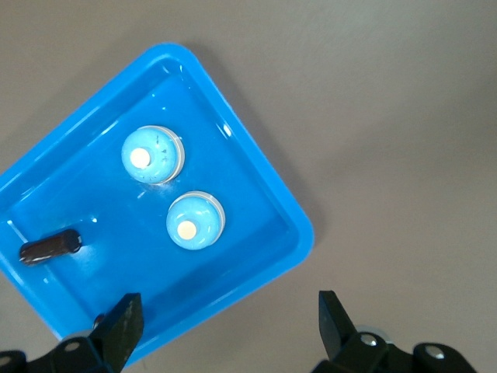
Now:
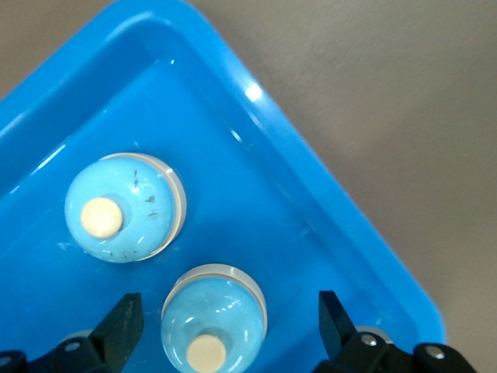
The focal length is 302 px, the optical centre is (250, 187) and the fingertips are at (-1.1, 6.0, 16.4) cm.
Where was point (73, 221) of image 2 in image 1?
[125, 159]
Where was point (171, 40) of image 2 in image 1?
[179, 67]
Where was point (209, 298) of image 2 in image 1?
[192, 205]
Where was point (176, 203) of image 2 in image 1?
[178, 155]
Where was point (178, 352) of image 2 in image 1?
[173, 229]
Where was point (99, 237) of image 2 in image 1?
[138, 168]
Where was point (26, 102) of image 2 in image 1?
[105, 97]
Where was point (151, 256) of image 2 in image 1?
[163, 182]
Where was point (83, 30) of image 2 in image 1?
[134, 62]
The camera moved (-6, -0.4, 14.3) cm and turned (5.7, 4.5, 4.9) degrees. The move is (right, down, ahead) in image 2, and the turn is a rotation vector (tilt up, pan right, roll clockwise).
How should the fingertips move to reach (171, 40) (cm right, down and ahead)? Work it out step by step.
Match in image 1: (179, 67)
Lens distortion: small
With the camera's turn undone = (179, 67) rotated by (-5.7, -4.5, -4.9) degrees = (148, 106)
Disparity in y = 106 − 40 = 66 px
Pixels from centre = 106 − 187 = -81 px
Depth = (focal length × move down − pixels from centre × move ahead) ÷ disparity = (302 × (-0.4) − (-81) × 14.3) ÷ 66 = (-120.8 − (-1158.3)) ÷ 66 = 1037.5 ÷ 66 = 15.7 cm
Right of the camera = (x − centre x) × depth ÷ focal length = (171 − 250) × 15.7 ÷ 302 = -4.1 cm
Down from the camera = (y − centre y) × depth ÷ focal length = (40 − 187) × 15.7 ÷ 302 = -7.6 cm
From the fingertips = (right, down, depth) − fingertips = (-4.1, -7.6, 15.7) − (-1.1, 6.0, 16.4) = (-3.0, -13.6, -0.7) cm
Between the fingers? no
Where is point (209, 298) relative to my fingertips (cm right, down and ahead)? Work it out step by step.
Match in image 1: (192, 205)
Lens distortion: small
With the camera's turn undone = (192, 205) rotated by (-5.7, -4.5, -4.9) degrees = (169, 242)
Disparity in y = 242 − 298 = -56 px
Pixels from centre = 242 − 187 = 55 px
Depth = (focal length × move down − pixels from centre × move ahead) ÷ disparity = (302 × (-0.4) − 55 × 14.3) ÷ (-56) = (-120.8 − 786.5) ÷ (-56) = -907.3 ÷ (-56) = 16.2 cm
Right of the camera = (x − centre x) × depth ÷ focal length = (209 − 250) × 16.2 ÷ 302 = -2.2 cm
Down from the camera = (y − centre y) × depth ÷ focal length = (298 − 187) × 16.2 ÷ 302 = 6.0 cm
From the fingertips = (right, down, depth) − fingertips = (-2.2, 6.0, 16.2) − (-1.1, 6.0, 16.4) = (-1.1, 0.0, -0.2) cm
Between the fingers? yes
